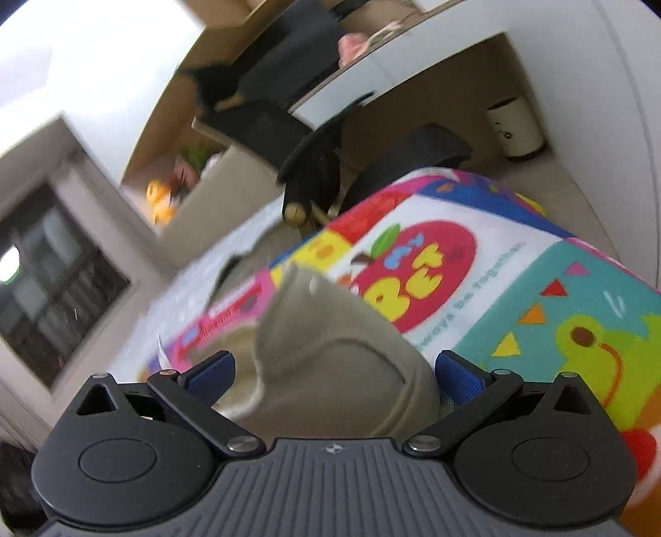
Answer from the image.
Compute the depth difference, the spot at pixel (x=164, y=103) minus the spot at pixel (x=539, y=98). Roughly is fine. 22 in
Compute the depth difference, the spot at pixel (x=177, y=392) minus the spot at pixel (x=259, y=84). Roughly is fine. -53 in
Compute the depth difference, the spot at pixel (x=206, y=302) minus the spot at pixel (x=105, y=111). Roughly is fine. -26 in
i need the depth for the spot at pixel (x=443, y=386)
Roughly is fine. 5 in
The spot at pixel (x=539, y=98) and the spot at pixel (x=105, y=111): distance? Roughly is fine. 94 in
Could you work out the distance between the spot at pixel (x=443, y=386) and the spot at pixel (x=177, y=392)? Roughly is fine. 4 in
